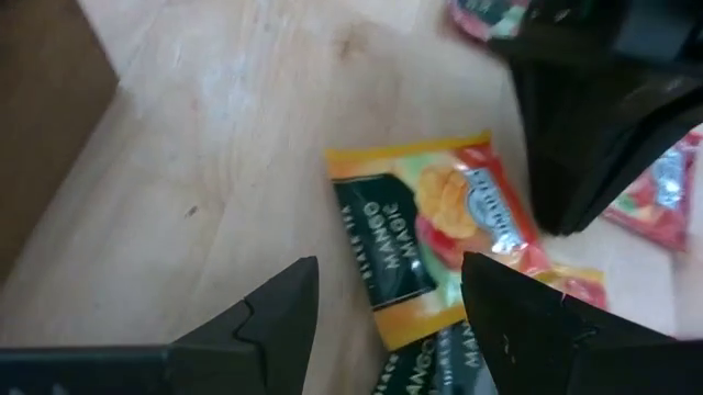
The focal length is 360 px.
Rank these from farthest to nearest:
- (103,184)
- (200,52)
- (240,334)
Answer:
(200,52) > (103,184) > (240,334)

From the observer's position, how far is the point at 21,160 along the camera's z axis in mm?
85

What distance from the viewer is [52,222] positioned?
10.0 centimetres

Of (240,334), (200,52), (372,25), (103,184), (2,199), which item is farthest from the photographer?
(372,25)

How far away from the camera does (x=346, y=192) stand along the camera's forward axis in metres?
0.123

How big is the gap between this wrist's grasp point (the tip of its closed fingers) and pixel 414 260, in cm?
1.4

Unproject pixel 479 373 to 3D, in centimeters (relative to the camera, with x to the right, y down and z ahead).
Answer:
(3.9, 5.5, 11.2)

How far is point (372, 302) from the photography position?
0.112 meters

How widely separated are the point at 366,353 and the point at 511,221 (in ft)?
0.240

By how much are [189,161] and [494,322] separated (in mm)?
102

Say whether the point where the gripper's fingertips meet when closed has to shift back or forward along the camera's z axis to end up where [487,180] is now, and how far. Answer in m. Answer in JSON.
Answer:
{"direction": "forward", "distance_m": 0.029}

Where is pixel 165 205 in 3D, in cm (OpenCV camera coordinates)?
(-5.9, 0.1, 11.0)

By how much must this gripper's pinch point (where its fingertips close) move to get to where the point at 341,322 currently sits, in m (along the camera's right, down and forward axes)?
(-0.014, 0.020, 0.004)

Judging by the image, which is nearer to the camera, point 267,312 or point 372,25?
point 267,312

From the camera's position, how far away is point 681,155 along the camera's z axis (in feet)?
0.572

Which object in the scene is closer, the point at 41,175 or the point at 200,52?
the point at 41,175

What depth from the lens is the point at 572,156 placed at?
0.125 m

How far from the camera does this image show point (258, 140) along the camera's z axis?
12.4 centimetres

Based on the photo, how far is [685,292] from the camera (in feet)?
0.513

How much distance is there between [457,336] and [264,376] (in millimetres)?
73

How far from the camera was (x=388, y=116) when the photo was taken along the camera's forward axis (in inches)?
5.59

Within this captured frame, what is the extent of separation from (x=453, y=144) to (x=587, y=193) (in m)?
0.051

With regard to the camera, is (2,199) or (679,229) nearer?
(2,199)

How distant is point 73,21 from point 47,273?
2.63 inches

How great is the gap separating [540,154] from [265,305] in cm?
11.2

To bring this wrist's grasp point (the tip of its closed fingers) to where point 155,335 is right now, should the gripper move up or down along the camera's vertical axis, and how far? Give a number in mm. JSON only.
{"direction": "down", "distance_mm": 19}

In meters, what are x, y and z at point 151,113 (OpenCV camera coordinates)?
(-0.068, -0.029, 0.117)
